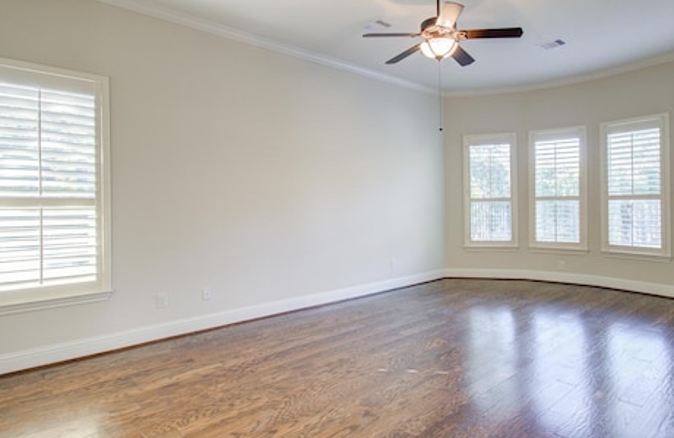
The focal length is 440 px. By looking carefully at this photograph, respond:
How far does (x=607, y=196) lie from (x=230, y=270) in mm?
5047

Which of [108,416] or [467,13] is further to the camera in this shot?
[467,13]

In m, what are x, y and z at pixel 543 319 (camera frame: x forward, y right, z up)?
(4.53, 2.19, -1.05)

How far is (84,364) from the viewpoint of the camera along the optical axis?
147 inches

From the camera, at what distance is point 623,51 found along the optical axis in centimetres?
494

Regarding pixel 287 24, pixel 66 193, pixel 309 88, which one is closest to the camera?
pixel 66 193

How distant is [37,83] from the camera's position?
3542mm

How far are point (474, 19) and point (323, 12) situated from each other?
1465 mm

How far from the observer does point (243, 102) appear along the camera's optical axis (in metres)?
4.70

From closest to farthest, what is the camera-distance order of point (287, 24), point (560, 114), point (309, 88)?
point (287, 24) → point (309, 88) → point (560, 114)

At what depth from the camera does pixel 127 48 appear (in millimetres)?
3980

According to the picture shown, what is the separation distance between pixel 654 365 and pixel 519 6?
10.5 ft

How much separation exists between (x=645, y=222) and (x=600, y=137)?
51.1 inches

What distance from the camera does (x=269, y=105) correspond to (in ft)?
16.1

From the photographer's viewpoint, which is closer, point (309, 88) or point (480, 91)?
point (309, 88)

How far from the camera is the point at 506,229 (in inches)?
266

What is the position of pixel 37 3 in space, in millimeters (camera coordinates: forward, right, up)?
(3560, -2320, 1693)

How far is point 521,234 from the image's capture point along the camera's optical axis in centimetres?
665

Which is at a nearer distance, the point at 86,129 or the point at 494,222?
the point at 86,129

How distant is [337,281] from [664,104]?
185 inches

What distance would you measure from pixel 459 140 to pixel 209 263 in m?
4.40

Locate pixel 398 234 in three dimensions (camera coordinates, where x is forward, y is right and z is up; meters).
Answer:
(6.33, 0.91, -0.21)

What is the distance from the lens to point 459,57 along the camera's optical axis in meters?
3.71
